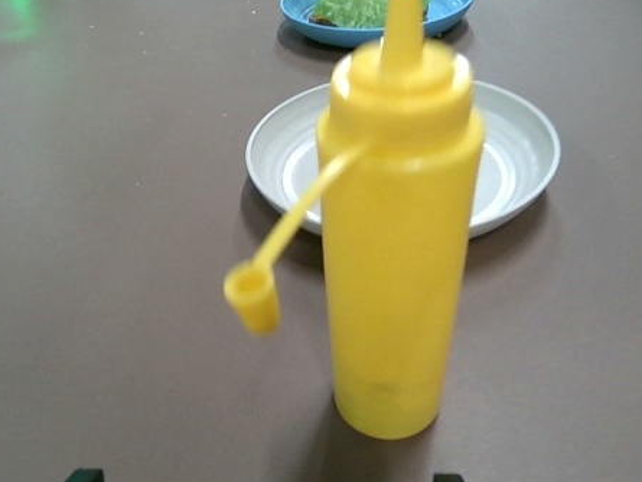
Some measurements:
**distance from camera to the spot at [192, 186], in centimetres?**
39.2cm

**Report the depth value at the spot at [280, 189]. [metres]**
0.357m

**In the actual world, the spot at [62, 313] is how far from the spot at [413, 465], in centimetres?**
20.5cm

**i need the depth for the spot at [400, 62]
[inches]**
5.7in

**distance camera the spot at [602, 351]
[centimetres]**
26.0cm

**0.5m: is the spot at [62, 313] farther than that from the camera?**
no

